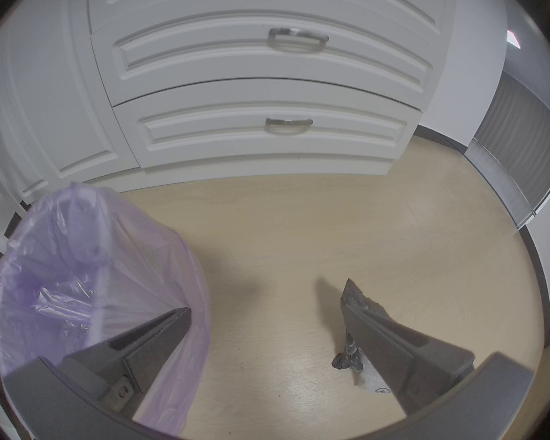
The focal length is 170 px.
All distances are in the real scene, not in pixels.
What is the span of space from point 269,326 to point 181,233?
10.95 inches

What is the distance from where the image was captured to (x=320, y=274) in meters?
0.32

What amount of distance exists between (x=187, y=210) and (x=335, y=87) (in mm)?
453

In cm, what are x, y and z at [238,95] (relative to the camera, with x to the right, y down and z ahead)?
(-7.2, -25.6, 28.9)

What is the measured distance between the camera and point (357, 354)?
189mm

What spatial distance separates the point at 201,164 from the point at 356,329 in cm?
46.9

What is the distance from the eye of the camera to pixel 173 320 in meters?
0.07

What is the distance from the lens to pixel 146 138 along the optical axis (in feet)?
1.02

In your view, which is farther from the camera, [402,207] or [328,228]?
[402,207]

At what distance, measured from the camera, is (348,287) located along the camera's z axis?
0.22 meters

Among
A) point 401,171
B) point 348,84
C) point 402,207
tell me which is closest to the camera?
point 348,84

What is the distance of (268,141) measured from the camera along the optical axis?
38.9cm

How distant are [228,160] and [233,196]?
0.10 meters

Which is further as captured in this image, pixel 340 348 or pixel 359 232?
pixel 359 232

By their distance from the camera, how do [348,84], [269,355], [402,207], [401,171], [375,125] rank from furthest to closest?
[401,171] → [402,207] → [375,125] → [348,84] → [269,355]

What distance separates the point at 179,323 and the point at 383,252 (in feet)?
1.39

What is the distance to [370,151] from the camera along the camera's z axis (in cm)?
44.4

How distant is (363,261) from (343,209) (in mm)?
149

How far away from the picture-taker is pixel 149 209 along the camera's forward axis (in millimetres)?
385

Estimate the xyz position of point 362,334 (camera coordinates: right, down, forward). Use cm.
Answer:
(4.8, 6.0, 7.2)

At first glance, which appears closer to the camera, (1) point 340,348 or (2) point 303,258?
(1) point 340,348

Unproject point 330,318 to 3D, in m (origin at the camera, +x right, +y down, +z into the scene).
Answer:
(0.103, 0.176, 0.265)

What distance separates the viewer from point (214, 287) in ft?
0.94
